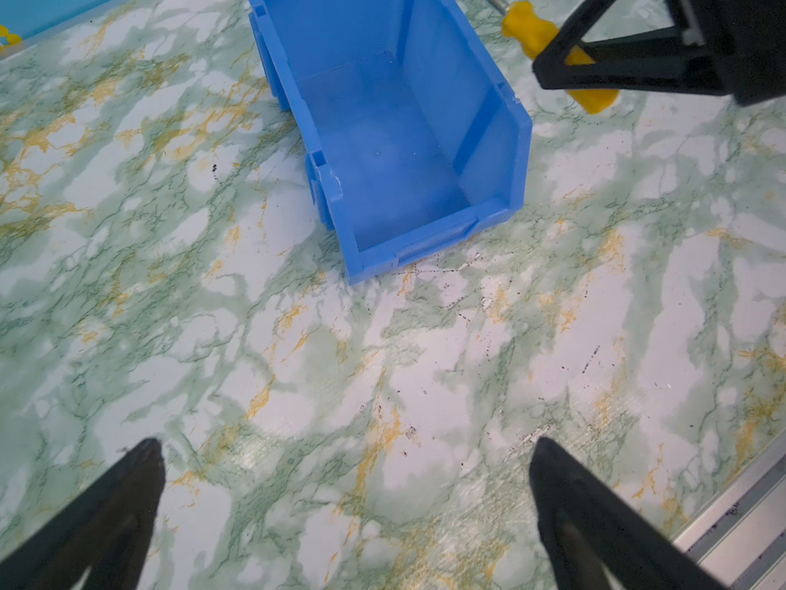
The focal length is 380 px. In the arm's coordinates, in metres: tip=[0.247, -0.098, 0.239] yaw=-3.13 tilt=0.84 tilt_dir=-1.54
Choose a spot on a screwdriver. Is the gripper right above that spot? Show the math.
Screwdriver: at (521, 23)
Where the gripper would land: (344, 419)
Offset right in the picture: about 0.093 m
Offset up in the picture: about 0.178 m
Picture right, in the arm's axes = (cos(yaw), sin(yaw)) = (cos(-3.13), sin(-3.13)) = (-1.000, -0.012)
Picture up, in the arm's axes = (-sin(yaw), cos(yaw)) = (0.012, -1.000)
Move = offset right * picture right + offset up * picture up = 0.093 * (-1.000, -0.012) + 0.178 * (0.012, -1.000) = (-0.091, -0.179) m
Goal = tip + move = (0.247, -0.098) + (-0.091, -0.179) = (0.156, -0.277) m
Distance to move = sqrt((-0.091)^2 + (-0.179)^2) = 0.201 m
Lined up (within 0.02 m)? 0.201 >= 0.02, so no
